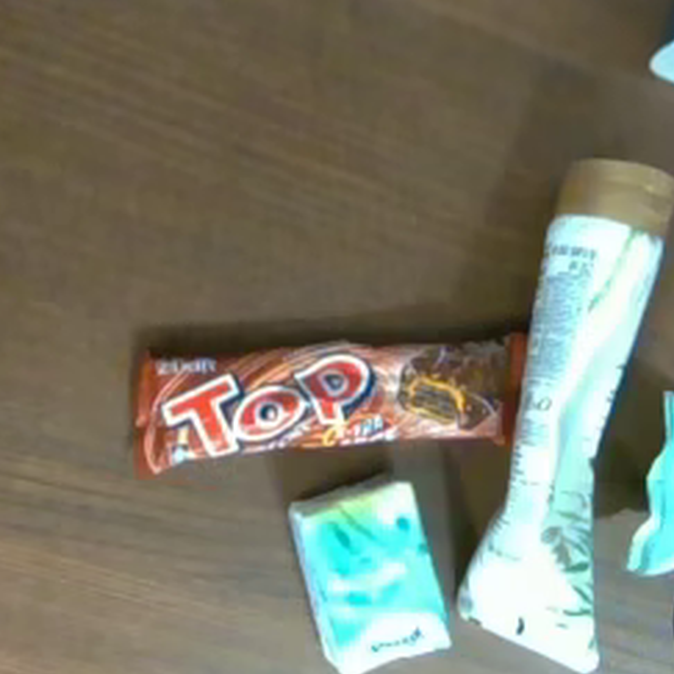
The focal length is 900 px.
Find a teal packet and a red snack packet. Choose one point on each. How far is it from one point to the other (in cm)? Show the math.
Teal packet: at (359, 528), depth ≈ 38.8 cm
Red snack packet: at (323, 395), depth ≈ 39.1 cm
Offset in the image plane ≈ 5.9 cm
Depth offset = 39.1 - 38.8 = 0.3 cm
Straight-line distance = √(offset in the image plane² + depth offset²) = √(5.9² + 0.3²) = 5.9 cm
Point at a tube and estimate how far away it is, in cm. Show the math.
Location: (531, 575)
Edge pixels: (526, 643), (606, 162)
Span in pixels = √((606 - 526)² + (643 - 162)²) = 488 px
Real span ≈ 21.2 cm
Depth = focal length × real span / span in pixels = 900 × 21.2 / 488 = 39.1 cm
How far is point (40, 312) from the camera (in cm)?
39.0
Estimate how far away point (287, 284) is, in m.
0.407
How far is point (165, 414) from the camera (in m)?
0.382
